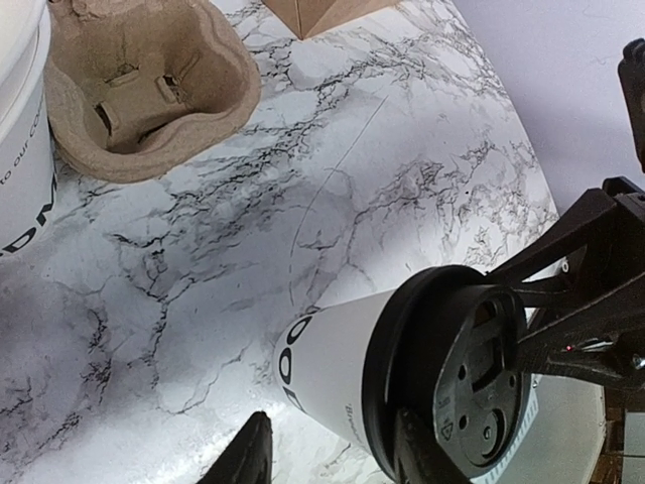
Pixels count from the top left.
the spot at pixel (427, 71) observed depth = 0.35 m
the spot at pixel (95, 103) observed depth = 0.14 m
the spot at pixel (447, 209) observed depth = 0.31 m
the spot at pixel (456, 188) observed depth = 0.32 m
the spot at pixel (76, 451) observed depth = 0.12 m
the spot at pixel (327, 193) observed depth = 0.23 m
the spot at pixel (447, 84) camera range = 0.37 m
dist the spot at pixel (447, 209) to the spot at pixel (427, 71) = 0.17 m
